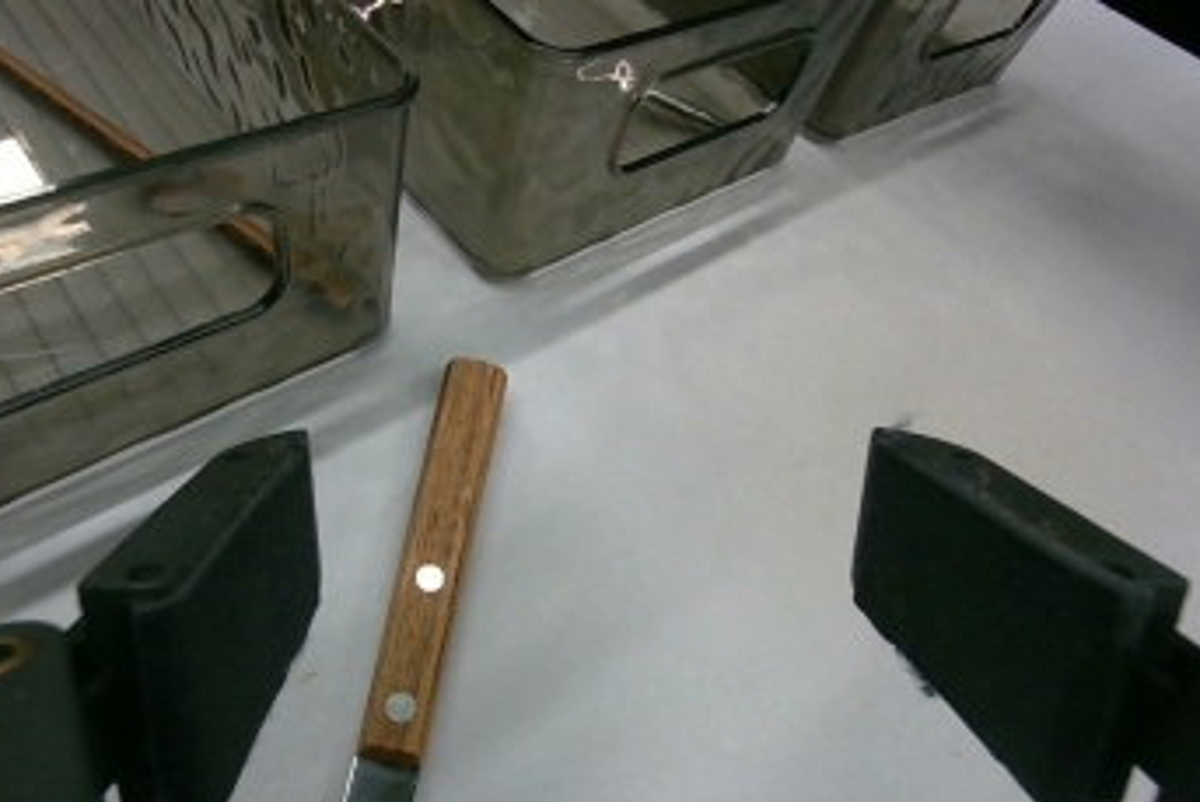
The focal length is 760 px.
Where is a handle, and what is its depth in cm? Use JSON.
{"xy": [474, 386], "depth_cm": 19.4}
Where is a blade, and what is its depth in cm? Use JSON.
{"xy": [383, 782], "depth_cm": 14.7}
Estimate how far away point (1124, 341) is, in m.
0.28
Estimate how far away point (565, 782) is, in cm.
15.7
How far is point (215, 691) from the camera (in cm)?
7.0
